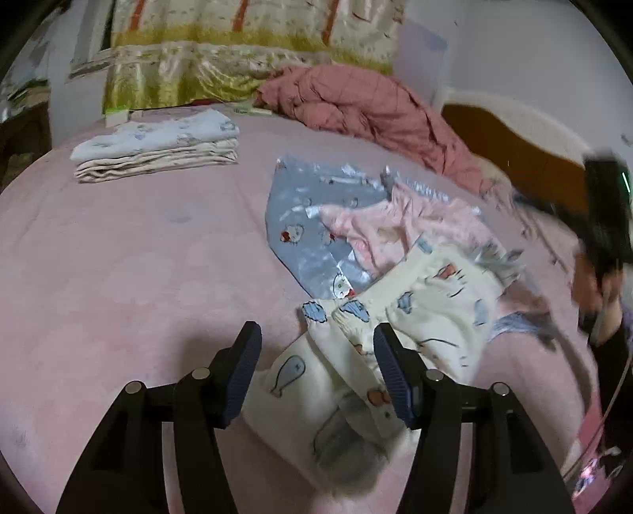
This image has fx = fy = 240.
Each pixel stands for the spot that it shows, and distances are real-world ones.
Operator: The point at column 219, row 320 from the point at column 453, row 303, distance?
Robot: 177 mm
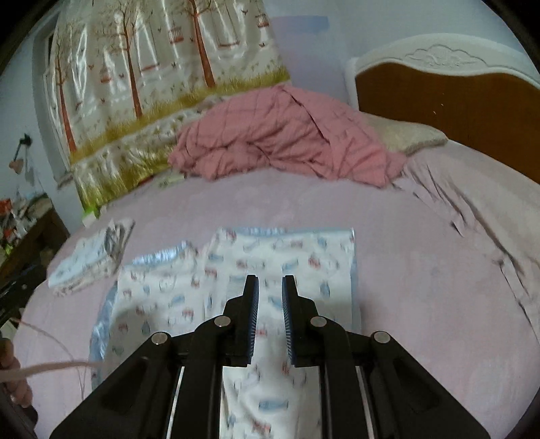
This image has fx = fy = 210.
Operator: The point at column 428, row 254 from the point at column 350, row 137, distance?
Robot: 419 mm
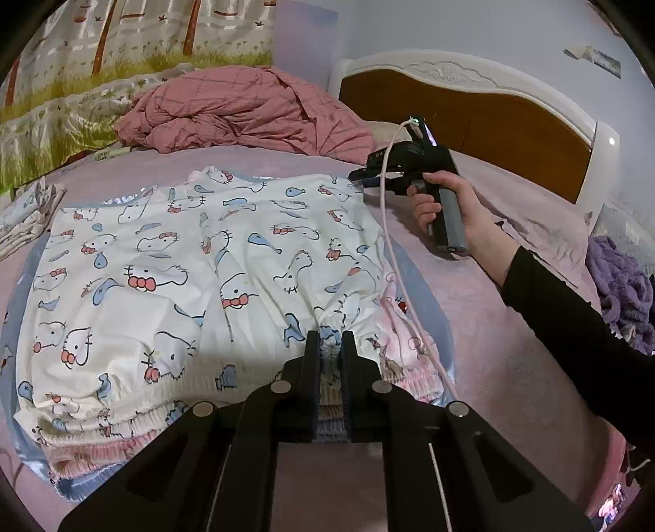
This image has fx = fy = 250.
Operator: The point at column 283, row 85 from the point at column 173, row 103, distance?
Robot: 395 mm
